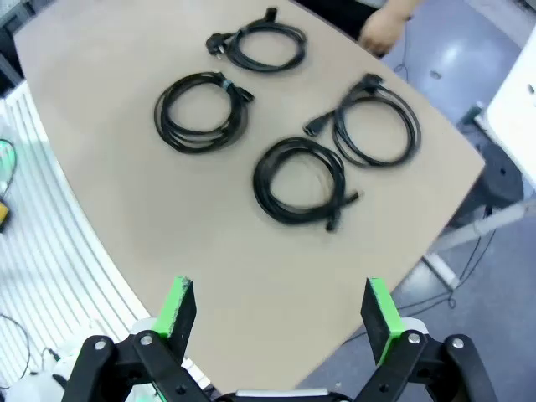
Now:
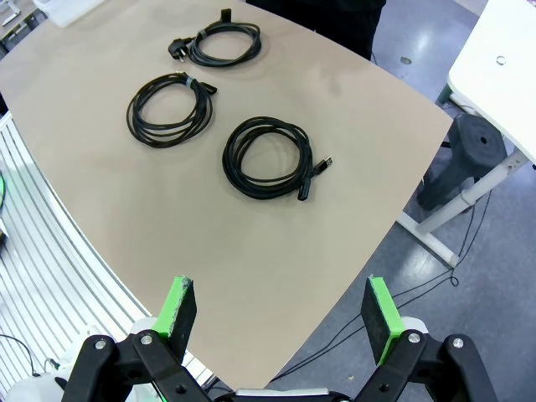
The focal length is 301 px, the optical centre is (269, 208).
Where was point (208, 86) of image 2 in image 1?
[244, 93]
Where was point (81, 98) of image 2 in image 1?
[106, 83]
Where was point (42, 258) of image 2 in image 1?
[49, 242]
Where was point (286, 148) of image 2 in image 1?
[319, 173]
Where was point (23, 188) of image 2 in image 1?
[34, 166]
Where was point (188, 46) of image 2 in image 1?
[226, 42]
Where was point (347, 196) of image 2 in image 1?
[374, 232]
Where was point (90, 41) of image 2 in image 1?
[119, 20]
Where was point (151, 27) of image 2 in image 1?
[187, 14]
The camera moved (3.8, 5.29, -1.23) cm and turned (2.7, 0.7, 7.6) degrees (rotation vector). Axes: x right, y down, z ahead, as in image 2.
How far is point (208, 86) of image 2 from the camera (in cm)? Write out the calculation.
In image 1: (244, 93)
Lens distortion: too large to triangulate
Depth: about 50.0 cm
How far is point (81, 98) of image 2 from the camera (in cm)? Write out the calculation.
In image 1: (106, 83)
Lens distortion: too large to triangulate
Depth: about 52.3 cm
